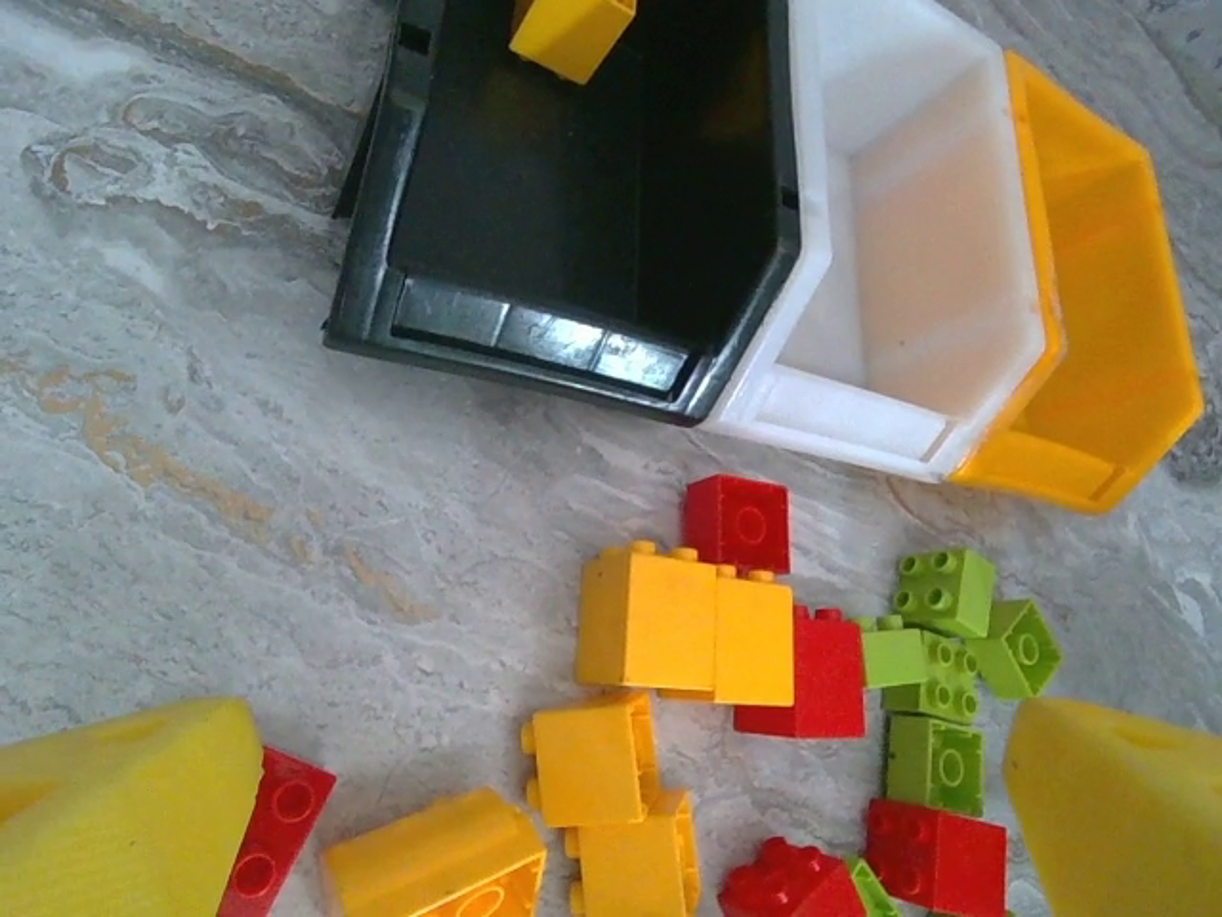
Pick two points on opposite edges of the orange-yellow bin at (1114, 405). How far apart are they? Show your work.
Physical size ≈ 18.3 cm
Edges: (1068, 506), (1118, 129)
Apparent size = √((1118 − 1068)² + (506 − 129)²) = 380 px
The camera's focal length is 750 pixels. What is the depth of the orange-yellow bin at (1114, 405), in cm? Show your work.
Depth = focal length × physical size / apparent size = 750 × 18.3 / 380 = 36.1 cm
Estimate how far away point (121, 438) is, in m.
0.190
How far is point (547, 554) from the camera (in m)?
0.243
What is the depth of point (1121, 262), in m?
0.366
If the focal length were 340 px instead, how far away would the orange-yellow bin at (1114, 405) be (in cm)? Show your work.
Depth = focal length × physical size / apparent size = 340 × 18.3 / 380 = 16.4 cm
